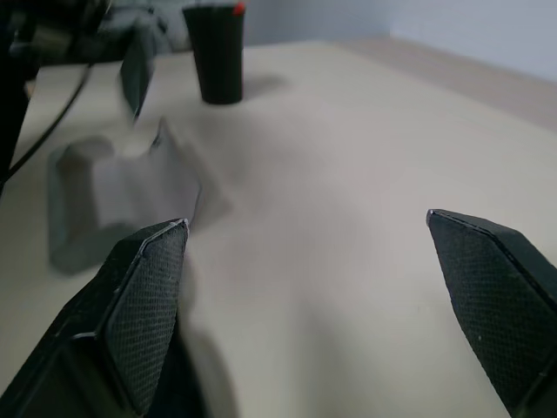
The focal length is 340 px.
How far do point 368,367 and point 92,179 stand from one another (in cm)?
24.7

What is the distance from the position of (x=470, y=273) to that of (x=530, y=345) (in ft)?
0.070

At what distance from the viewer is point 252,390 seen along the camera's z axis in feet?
0.503

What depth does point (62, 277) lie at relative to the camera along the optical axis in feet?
0.670

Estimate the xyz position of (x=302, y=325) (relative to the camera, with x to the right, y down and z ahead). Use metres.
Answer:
(0.015, 0.061, 0.180)

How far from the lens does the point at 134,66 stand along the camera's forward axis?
0.721 feet

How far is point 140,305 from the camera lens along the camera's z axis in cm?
6.7

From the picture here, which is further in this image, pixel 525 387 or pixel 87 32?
pixel 87 32

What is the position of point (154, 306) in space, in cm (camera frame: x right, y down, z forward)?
(-2.6, 2.1, 7.4)

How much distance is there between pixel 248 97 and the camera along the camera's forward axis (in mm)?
440

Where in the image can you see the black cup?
(217, 53)

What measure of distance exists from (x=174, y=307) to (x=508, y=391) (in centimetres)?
7.4

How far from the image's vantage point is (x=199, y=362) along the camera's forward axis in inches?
6.47

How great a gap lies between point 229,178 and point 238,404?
18.6cm

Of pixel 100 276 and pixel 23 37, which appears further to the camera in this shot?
pixel 23 37

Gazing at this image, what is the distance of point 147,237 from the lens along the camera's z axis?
7.7cm

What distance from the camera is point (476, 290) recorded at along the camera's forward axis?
77 millimetres

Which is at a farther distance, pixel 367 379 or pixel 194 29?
pixel 194 29
